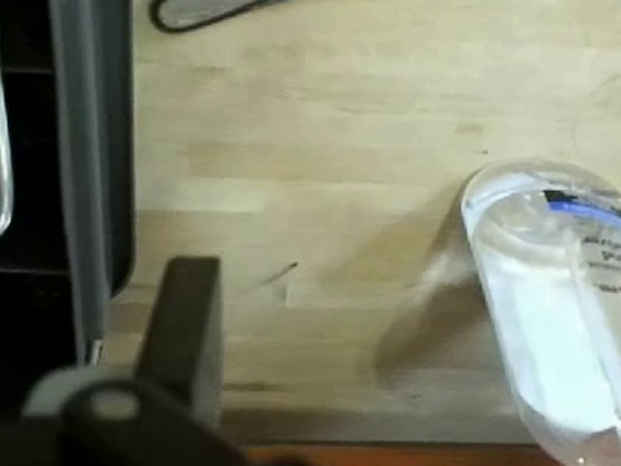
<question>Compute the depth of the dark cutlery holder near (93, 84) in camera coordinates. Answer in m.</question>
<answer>about 0.449 m</answer>
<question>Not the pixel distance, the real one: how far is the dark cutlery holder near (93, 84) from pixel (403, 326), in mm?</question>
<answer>about 311 mm</answer>
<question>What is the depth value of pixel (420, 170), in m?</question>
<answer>about 0.624 m</answer>
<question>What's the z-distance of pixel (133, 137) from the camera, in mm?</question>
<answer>about 546 mm</answer>
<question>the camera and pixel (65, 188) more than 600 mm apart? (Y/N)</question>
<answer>N</answer>
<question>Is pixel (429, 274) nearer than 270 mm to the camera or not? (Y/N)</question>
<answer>N</answer>
